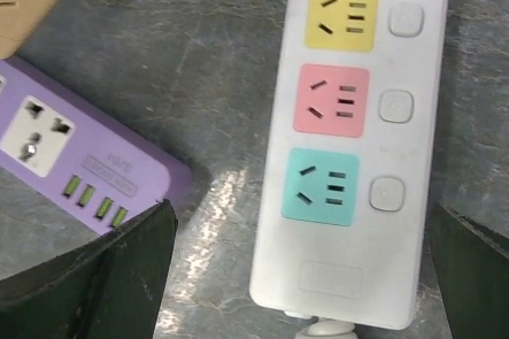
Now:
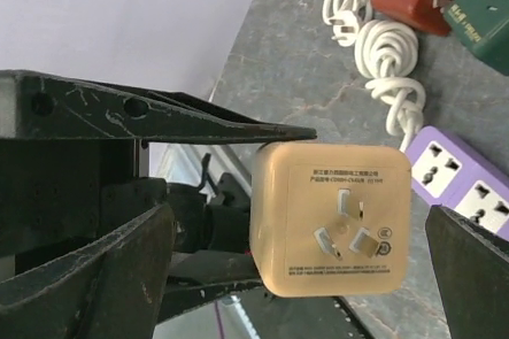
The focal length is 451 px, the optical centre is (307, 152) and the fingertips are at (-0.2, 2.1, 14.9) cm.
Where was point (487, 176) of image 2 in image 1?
[42, 91]
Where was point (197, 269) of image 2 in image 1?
out of view
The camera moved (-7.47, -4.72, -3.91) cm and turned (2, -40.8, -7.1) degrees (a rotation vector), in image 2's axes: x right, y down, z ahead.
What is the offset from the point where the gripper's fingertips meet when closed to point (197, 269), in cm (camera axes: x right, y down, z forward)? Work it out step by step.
Same point in image 1: out of view, so can't triangulate
Estimated depth ≈ 19.7 cm
Right of the camera = (x − centre x) × depth / focal length = (197 − 307) × 19.7 / 451 = -4.8 cm
Down from the camera = (y − centre y) × depth / focal length = (269 − 152) × 19.7 / 451 = 5.1 cm
Offset = (right, down, depth) − fingertips = (-4.8, 5.1, 19.7) − (-0.2, 2.1, 14.9) = (-4.6, 3.0, 4.8) cm
Is that point where the fingertips would close? no
